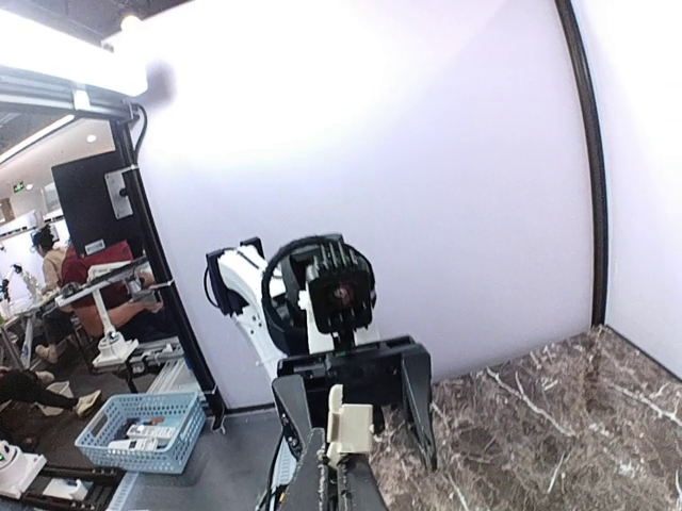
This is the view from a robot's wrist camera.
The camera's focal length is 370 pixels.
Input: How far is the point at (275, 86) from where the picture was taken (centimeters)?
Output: 63.7 cm
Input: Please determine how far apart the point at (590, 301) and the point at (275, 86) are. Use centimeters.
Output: 92.8 cm
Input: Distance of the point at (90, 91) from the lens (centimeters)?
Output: 45.7 cm
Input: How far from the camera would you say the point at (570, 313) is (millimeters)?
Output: 803 mm
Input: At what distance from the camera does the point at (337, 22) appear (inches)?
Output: 23.8 in
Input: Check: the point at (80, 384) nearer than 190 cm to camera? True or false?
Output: false
